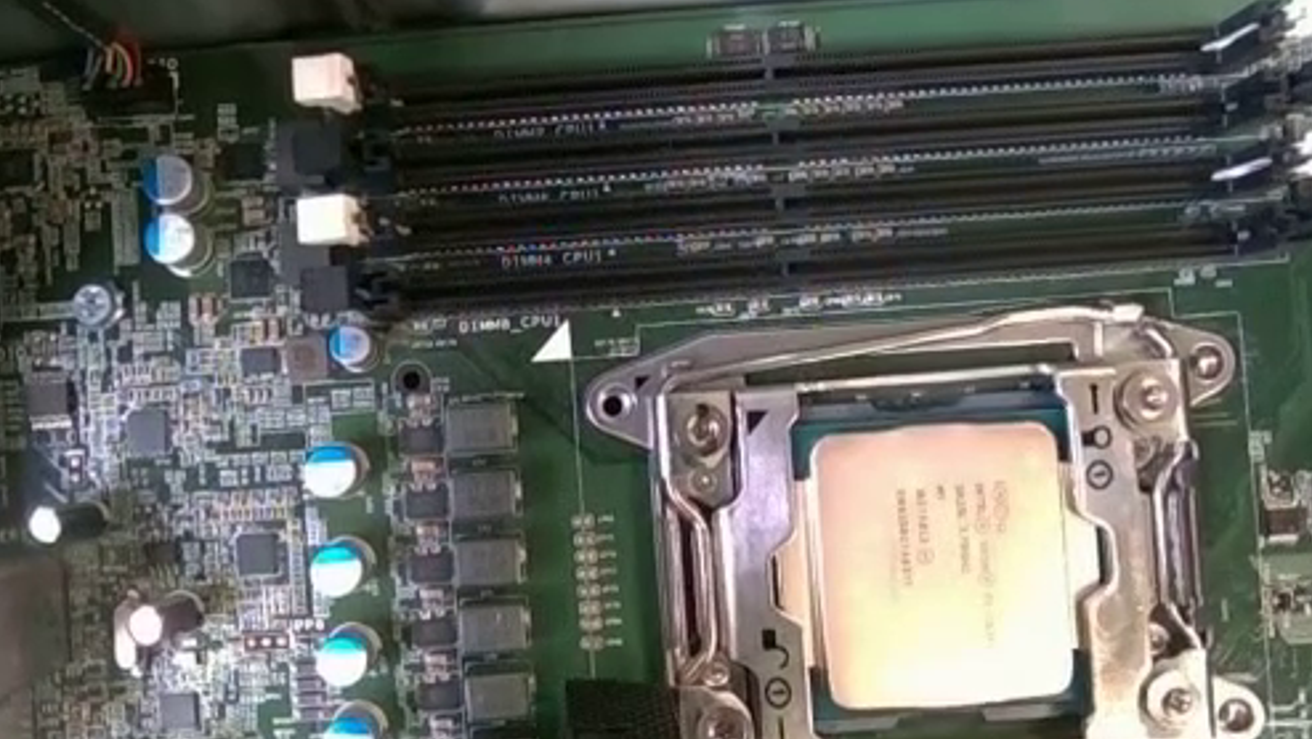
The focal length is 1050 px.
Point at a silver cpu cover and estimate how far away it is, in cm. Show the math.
Location: (917, 514)
Edges: (661, 577), (1196, 536)
Apparent size = sqrt((1196 - 661)^2 + (577 - 536)^2) = 537 px
True size ≈ 8.2 cm
Depth = focal length * true size / apparent size = 1050 * 8.2 / 537 = 16.0 cm
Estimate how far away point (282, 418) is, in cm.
16.5
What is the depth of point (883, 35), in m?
0.165
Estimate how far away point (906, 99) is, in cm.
16.5
